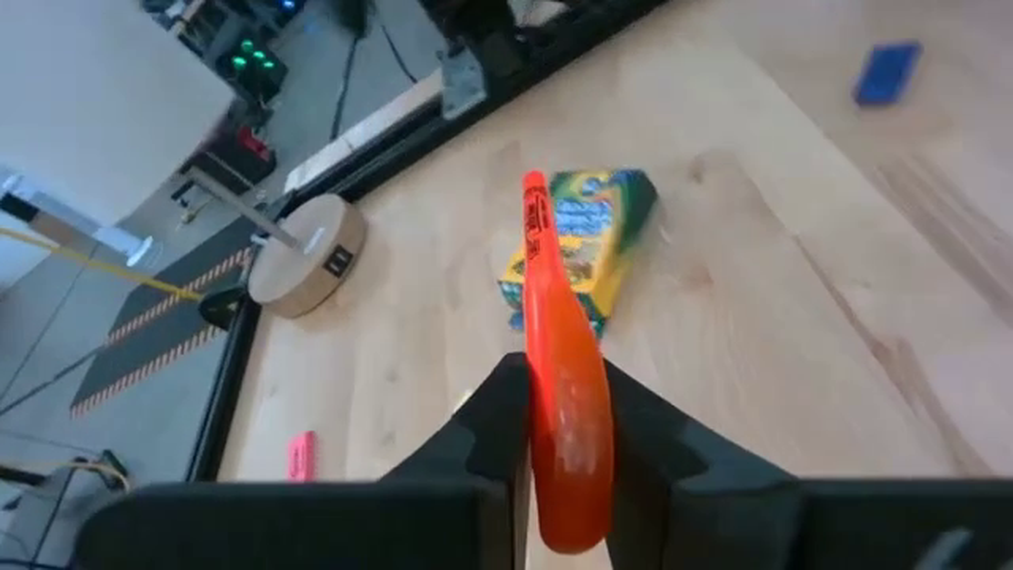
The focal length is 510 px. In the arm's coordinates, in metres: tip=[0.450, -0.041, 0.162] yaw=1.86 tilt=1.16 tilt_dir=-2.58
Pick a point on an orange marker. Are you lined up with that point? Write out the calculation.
Orange marker: at (572, 404)
Going straight down, the gripper lands at: (557, 379)
Offset right in the image ~ 0.010 m
Offset up in the image ~ -0.018 m
Image right, in the arm's axes = (cos(yaw), sin(yaw)) = (cos(1.86), sin(1.86)) = (-0.285, 0.958)
Image up, in the arm's axes = (-sin(yaw), cos(yaw)) = (-0.958, -0.285)
Move = offset right * image right + offset up * image up = 0.010 * (-0.285, 0.958) + (-0.018) * (-0.958, -0.285) = (0.014, 0.015) m
Target = tip + move = (0.450, -0.041) + (0.014, 0.015) = (0.464, -0.026) m
Length of the move = sqrt(0.014**2 + 0.015**2) = 0.021 m
Lined up (within 0.02 m)? 0.021 >= 0.02, so no
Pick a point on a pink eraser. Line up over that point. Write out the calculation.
Pink eraser: at (304, 444)
Going straight down, the gripper lands at: (557, 379)
Offset right in the image ~ -0.296 m
Offset up in the image ~ 0.118 m (measured parallel to the ground, though from here the point appears below the landing spot)
Image right, in the arm's axes = (cos(yaw), sin(yaw)) = (cos(1.86), sin(1.86)) = (-0.285, 0.958)
Image up, in the arm's axes = (-sin(yaw), cos(yaw)) = (-0.958, -0.285)
Move = offset right * image right + offset up * image up = -0.296 * (-0.285, 0.958) + 0.118 * (-0.958, -0.285) = (-0.029, -0.317) m
Target = tip + move = (0.450, -0.041) + (-0.029, -0.317) = (0.421, -0.358) m
Length of the move = sqrt((-0.029)**2 + (-0.317)**2) = 0.318 m
Lined up to begin with (within 0.02 m)? 0.318 >= 0.02, so no
